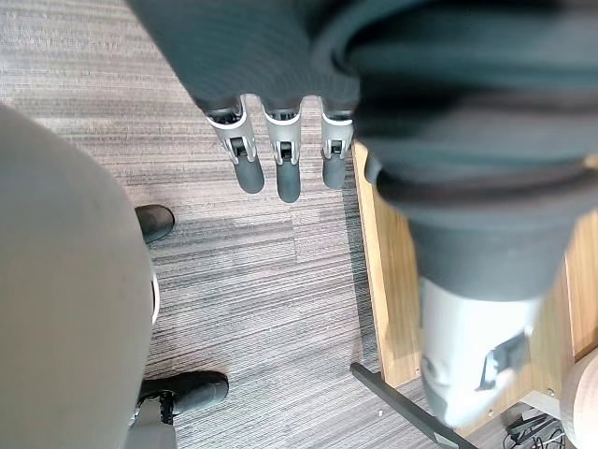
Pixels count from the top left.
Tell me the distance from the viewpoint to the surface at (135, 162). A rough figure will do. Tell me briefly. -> 50 cm.
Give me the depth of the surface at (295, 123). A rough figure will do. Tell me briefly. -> Approximately 13 cm.
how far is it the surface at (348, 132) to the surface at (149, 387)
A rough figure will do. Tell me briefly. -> 58 cm or so.
